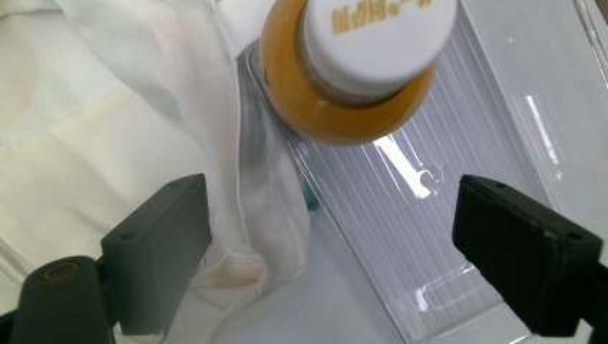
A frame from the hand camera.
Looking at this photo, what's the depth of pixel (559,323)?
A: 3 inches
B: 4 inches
A
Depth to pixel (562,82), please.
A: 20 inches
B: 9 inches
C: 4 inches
B
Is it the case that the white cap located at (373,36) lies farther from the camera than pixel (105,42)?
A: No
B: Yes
A
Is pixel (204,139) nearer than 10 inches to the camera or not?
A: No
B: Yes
B
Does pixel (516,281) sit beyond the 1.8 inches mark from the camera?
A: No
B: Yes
B
